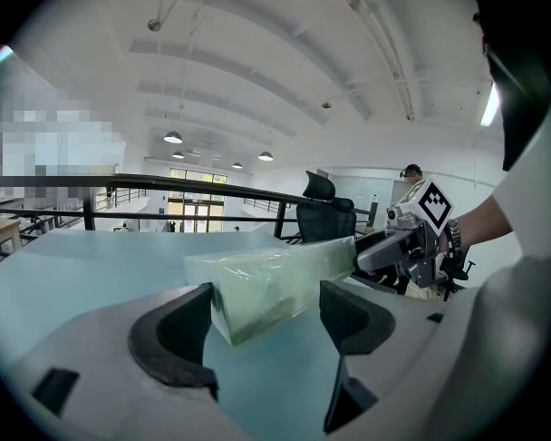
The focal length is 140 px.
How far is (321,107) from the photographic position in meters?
3.282

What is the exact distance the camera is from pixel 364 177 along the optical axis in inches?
193.22

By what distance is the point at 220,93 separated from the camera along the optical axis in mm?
2926

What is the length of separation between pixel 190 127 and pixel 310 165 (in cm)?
519.0

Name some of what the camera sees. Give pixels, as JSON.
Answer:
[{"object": "box", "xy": [271, 278]}]

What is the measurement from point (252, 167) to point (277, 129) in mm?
3269

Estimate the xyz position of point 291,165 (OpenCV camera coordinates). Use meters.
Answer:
(0.695, -2.367, 5.642)

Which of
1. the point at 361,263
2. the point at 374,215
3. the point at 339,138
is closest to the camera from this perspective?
the point at 361,263

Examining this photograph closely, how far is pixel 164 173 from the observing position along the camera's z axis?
5519 mm

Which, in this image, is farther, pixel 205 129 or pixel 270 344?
pixel 205 129

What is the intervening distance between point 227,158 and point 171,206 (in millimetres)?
4446

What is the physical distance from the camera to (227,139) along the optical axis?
18.417 feet

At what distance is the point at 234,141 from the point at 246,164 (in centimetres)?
150.6

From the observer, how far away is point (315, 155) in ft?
15.418

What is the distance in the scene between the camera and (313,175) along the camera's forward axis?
887 millimetres

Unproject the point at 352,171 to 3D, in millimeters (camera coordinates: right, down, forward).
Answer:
(3110, -1981, 4978)

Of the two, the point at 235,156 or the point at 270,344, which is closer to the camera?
the point at 270,344

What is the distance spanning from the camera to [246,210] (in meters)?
8.108
